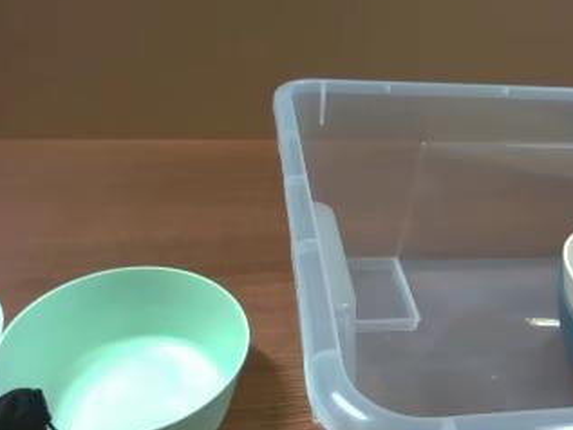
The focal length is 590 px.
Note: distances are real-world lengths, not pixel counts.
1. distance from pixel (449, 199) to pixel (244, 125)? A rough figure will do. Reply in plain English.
Best guess: 27 cm.
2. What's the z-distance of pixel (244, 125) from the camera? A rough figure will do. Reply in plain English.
Around 61 cm.
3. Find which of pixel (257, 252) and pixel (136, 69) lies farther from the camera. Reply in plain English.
That's pixel (136, 69).
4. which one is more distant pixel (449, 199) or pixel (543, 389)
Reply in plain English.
It would be pixel (449, 199).
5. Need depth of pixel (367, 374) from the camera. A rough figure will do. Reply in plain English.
About 33 cm from the camera.
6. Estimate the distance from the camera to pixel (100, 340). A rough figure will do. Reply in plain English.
Roughly 34 cm.
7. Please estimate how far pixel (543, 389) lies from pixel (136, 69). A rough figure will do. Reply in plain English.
Just about 45 cm.
